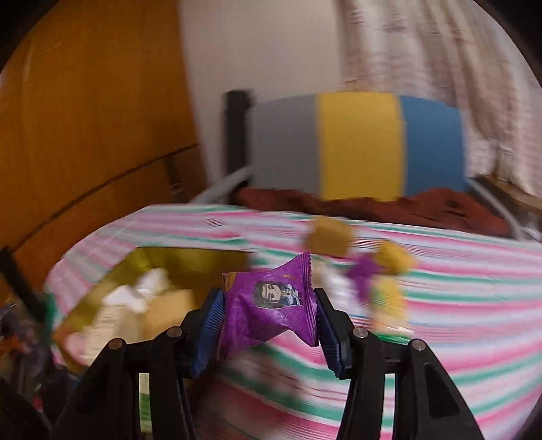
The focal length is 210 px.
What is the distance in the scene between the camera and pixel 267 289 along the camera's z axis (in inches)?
3.99

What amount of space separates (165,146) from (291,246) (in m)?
1.10

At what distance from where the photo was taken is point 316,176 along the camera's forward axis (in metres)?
0.91

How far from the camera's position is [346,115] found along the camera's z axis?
2.497 ft

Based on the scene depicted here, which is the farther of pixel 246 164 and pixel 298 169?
pixel 246 164

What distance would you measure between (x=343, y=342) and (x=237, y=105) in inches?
49.16

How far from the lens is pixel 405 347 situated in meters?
0.06

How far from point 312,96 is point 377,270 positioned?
0.91 m

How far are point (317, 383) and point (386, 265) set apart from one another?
173 mm

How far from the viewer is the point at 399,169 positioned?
0.74 meters

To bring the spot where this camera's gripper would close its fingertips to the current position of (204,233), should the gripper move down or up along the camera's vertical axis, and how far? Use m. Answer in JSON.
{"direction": "up", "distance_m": 0.044}

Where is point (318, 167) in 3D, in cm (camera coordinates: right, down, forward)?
(23.8, -31.7, 89.2)

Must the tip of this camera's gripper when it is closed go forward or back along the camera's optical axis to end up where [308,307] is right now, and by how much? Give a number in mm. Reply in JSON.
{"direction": "back", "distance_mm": 30}

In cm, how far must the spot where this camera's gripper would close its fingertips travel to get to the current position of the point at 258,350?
12.3

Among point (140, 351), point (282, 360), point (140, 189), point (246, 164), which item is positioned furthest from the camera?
point (246, 164)

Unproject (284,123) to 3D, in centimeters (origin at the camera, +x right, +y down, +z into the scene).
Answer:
(9.0, -54.3, 89.2)

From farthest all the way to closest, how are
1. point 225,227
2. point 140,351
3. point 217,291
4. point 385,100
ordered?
point 385,100 > point 225,227 > point 217,291 > point 140,351

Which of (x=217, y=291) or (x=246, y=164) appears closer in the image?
(x=217, y=291)

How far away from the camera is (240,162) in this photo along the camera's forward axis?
3.729 ft

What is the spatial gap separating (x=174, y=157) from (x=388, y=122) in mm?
1203

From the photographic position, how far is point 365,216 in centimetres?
42.6

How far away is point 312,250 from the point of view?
1.133 ft

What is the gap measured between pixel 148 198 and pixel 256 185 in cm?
61.0

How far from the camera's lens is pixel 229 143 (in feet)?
3.68

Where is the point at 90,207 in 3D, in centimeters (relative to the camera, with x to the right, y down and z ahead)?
(-79.1, -12.9, 68.8)

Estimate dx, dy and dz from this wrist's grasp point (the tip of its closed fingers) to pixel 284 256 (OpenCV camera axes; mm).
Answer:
(30, -3, 226)

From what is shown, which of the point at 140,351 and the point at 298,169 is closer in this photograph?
the point at 140,351
